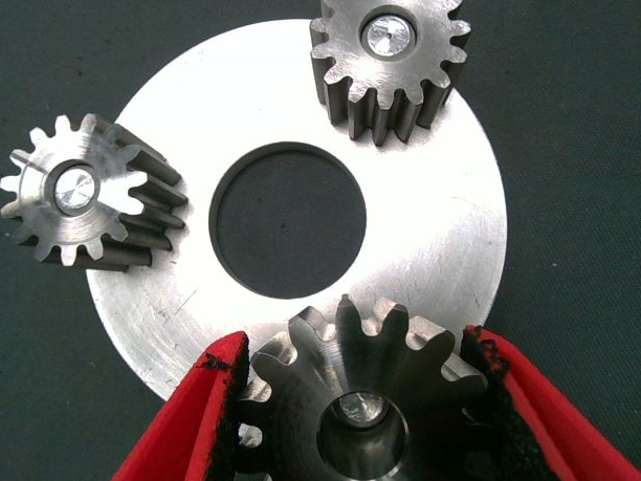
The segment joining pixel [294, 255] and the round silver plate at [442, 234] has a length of 47 mm.
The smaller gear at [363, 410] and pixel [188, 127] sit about 102 mm from each other.
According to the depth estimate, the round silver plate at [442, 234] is 122 mm from the camera.
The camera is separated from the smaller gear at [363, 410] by 83 mm.
